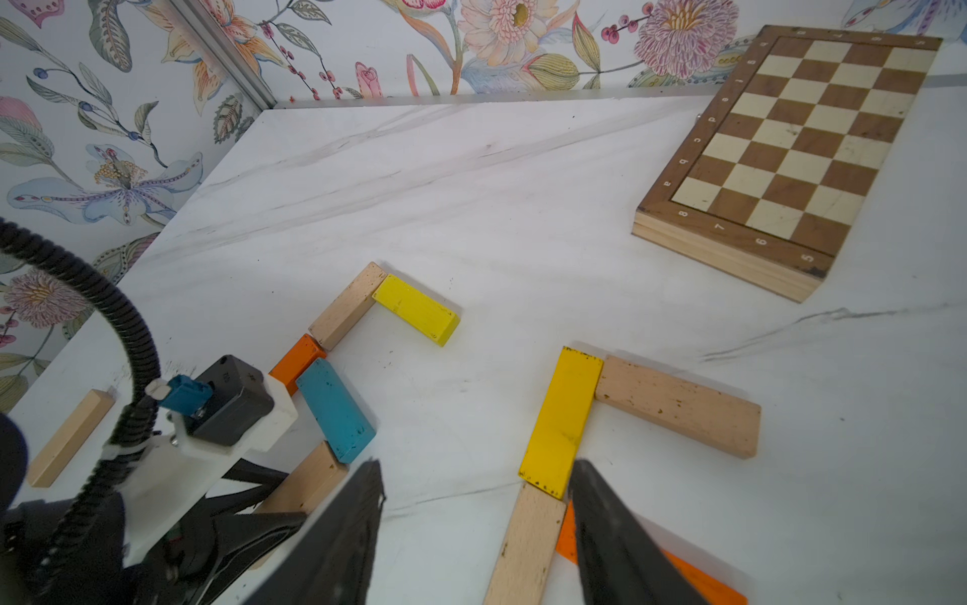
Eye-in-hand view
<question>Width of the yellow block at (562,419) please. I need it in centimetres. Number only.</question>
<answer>3.1</answer>
